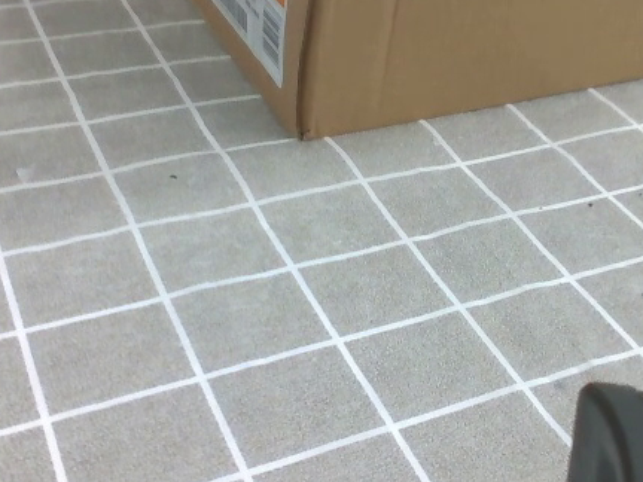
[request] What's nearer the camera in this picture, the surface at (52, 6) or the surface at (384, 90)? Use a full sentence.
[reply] Of the two, the surface at (52, 6) and the surface at (384, 90), the one nearest the camera is the surface at (384, 90).
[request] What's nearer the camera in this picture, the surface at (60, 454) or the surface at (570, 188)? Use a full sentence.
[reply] Of the two, the surface at (60, 454) and the surface at (570, 188), the one nearest the camera is the surface at (60, 454).
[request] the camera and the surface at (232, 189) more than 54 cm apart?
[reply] no
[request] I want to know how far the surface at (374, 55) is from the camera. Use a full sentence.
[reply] The distance between the lens and the surface at (374, 55) is 38.3 cm.
